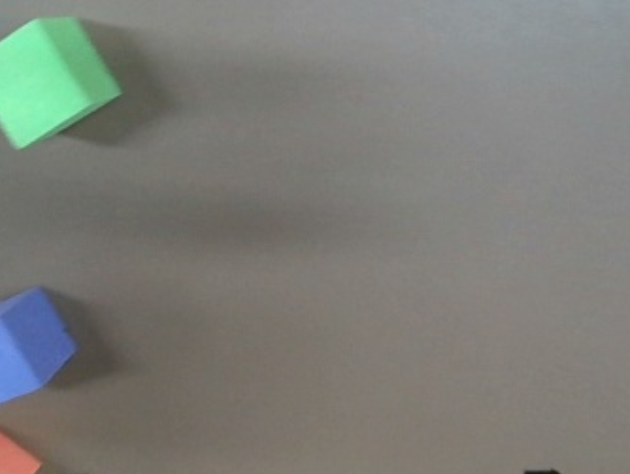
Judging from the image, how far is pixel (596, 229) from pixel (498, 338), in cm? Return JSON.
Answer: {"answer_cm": 10.8}
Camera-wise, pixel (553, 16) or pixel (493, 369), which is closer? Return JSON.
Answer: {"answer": "pixel (553, 16)"}
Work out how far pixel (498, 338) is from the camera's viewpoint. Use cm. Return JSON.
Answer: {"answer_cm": 54.2}
